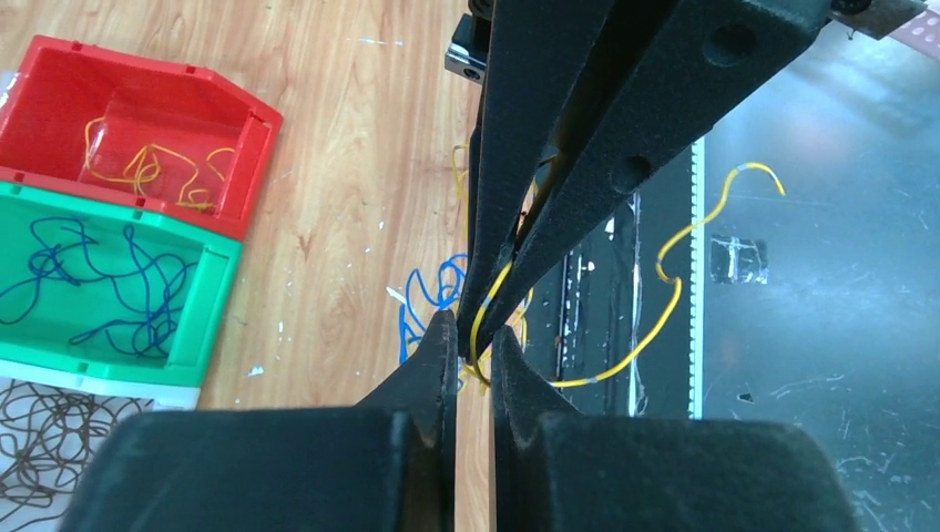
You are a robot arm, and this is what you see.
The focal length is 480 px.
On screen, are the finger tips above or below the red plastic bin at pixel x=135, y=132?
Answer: below
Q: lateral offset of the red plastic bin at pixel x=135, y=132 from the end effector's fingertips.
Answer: 320 millimetres to the left
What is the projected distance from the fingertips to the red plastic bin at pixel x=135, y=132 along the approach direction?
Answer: 290 millimetres
